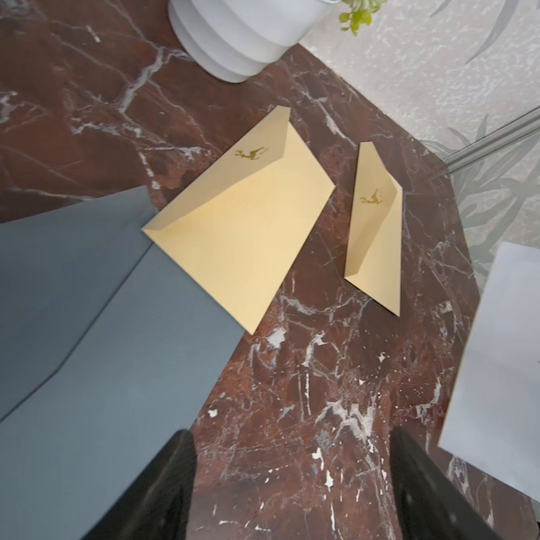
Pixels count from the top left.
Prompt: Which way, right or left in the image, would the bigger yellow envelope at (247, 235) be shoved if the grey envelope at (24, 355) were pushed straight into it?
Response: Right

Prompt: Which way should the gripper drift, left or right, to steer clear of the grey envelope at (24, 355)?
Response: Right

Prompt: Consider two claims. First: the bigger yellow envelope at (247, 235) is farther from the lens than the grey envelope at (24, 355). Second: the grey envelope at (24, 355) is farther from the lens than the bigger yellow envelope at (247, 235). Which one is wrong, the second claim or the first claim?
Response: The second claim

